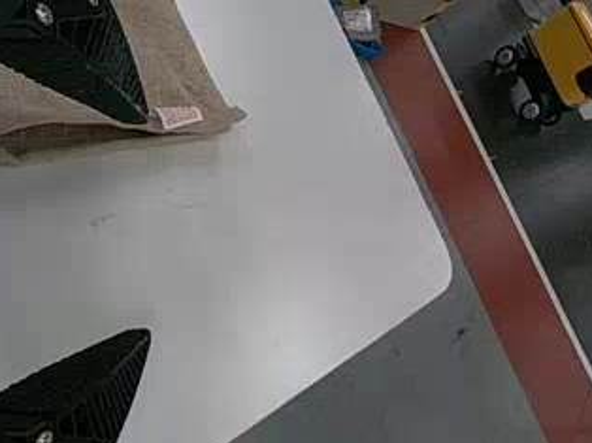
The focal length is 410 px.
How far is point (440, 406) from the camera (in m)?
1.608
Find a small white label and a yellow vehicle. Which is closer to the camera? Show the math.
Small white label: pixel (180, 117), depth ~ 25.8 cm
Yellow vehicle: pixel (564, 65), depth ~ 326.9 cm
Compare the depths: 25.8 < 326.9
Closer to the camera: small white label
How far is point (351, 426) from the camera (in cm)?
132.7
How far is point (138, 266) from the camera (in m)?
0.227
